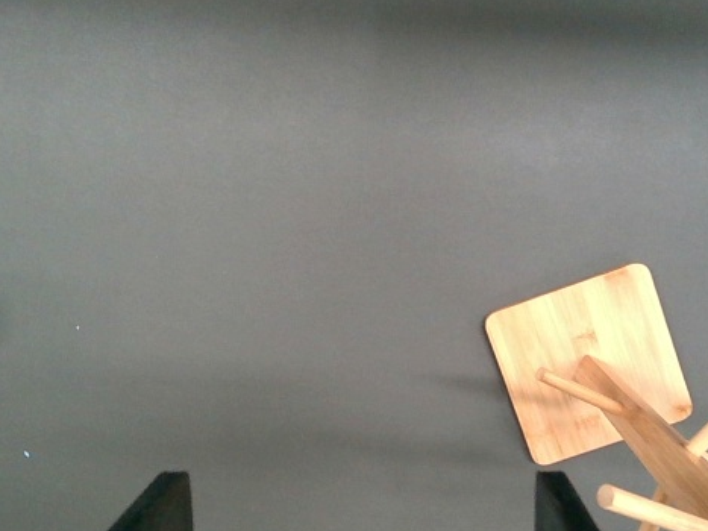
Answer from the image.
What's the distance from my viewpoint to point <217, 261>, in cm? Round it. Roughly 58 cm.
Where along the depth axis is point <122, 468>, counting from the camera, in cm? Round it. Roughly 62 cm.
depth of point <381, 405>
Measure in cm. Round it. Roughly 58 cm.
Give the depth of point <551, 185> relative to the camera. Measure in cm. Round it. Roughly 54 cm.
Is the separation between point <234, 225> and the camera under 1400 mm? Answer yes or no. Yes.
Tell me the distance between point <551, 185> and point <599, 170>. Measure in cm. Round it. Roughly 5 cm.
